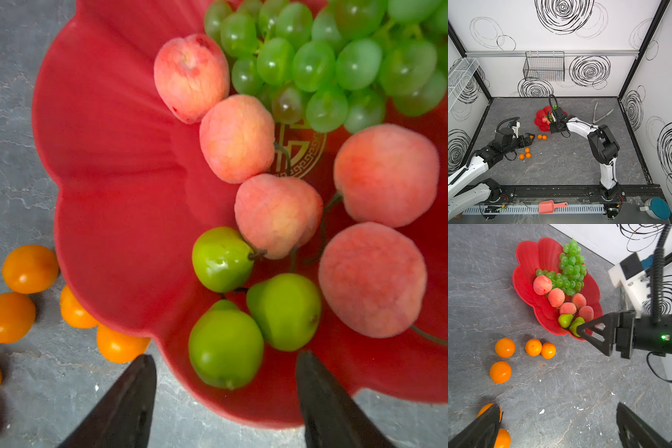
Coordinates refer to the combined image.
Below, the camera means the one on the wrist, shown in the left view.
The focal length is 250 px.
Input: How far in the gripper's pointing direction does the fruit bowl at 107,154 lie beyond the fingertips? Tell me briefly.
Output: 86 mm ahead.
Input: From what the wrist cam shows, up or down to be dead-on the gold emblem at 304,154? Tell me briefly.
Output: Up.
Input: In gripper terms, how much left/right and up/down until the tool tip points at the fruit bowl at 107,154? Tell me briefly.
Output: Translate 71 mm left and 55 mm up.
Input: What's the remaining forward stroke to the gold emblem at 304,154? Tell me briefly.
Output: 84 mm or so.
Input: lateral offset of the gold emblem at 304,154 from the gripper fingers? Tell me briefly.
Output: From here, 44 mm right.
